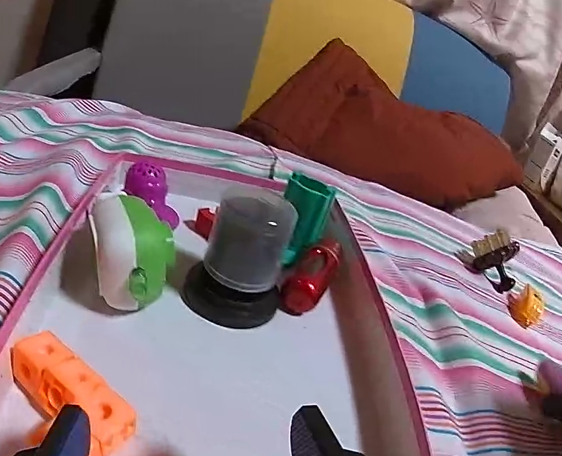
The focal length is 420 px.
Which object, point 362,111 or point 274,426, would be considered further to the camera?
point 362,111

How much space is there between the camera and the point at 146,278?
192 mm

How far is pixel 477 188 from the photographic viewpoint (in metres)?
0.720

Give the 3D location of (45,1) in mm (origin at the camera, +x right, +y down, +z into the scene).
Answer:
(-695, -787, 1047)

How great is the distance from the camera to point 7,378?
138 mm

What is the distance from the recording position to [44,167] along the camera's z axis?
30.3cm

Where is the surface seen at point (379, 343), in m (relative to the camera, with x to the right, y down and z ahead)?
(0.059, 0.064, 0.229)

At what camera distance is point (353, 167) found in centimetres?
63.3

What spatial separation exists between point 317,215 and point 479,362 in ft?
0.547

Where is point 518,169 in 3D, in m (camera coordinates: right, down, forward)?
(0.503, -0.140, 0.763)

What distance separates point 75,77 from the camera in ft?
2.521

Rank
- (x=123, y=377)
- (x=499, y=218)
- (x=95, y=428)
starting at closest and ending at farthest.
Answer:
(x=95, y=428), (x=123, y=377), (x=499, y=218)

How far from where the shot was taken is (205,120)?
1001 mm

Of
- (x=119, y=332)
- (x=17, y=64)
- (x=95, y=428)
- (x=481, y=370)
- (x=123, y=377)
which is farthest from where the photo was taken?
(x=17, y=64)

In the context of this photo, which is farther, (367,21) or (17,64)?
(17,64)

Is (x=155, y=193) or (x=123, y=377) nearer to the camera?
(x=123, y=377)

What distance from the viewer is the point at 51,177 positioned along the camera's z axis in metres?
0.284

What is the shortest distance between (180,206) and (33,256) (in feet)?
0.443

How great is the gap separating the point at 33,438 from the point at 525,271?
2.104 feet

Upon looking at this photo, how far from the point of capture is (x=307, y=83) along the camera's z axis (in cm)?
64.2

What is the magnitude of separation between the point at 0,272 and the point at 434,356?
0.295 m

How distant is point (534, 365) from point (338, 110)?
18.18 inches

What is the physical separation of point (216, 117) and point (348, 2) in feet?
1.553
